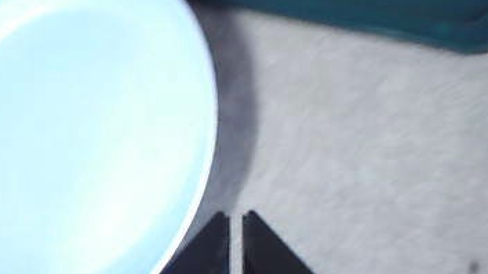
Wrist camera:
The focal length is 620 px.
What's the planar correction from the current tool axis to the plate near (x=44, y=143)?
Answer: Left by 9.9 cm; down by 7.6 cm.
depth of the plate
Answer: 32.5 cm.
